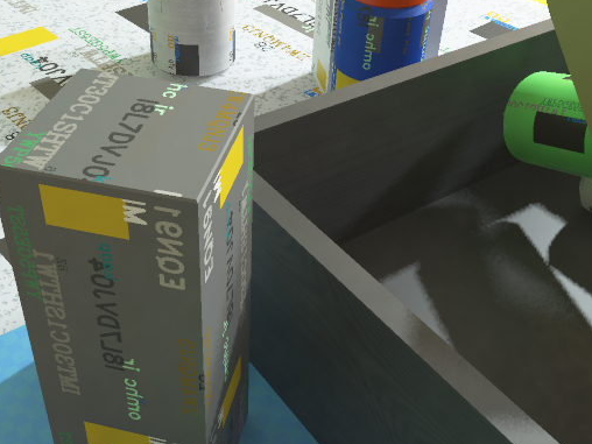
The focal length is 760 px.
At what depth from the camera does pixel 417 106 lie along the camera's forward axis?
497 mm

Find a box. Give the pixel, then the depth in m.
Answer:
[135, 274], 0.266 m

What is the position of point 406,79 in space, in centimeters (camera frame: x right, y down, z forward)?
(6.9, -8.9, 47.5)

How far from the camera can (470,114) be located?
0.538 meters

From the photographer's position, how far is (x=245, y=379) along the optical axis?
1.282 ft

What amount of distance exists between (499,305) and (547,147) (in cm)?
10.8

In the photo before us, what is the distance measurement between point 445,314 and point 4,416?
0.266 metres

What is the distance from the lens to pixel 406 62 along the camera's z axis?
21.97 inches

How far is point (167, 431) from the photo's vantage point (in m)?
0.321

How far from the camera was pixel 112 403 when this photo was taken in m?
0.317

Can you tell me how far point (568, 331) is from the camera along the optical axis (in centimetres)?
47.8

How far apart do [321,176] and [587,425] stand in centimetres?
20.6

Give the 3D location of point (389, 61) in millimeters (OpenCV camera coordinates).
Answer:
(68, -117, 553)

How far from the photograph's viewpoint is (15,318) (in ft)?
1.538
